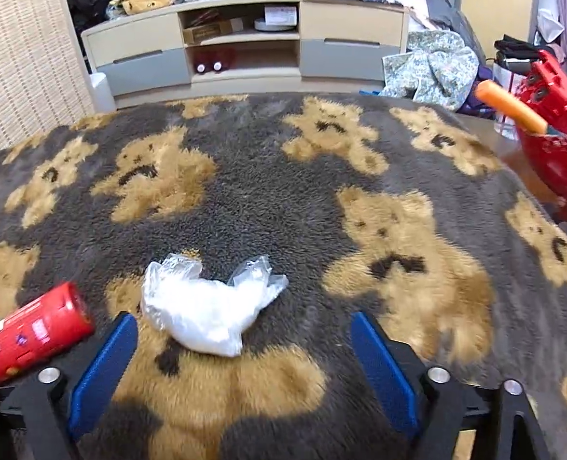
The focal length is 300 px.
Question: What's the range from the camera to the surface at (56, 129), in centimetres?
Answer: 30.3 centimetres.

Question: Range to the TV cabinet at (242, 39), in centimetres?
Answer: 111.7 centimetres.

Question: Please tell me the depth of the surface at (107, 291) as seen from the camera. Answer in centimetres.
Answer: 15.2 centimetres.

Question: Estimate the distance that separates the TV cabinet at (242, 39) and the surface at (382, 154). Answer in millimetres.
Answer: 1197 millimetres.

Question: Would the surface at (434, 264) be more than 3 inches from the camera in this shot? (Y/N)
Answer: Y.

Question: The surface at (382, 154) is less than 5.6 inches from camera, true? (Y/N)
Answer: N.

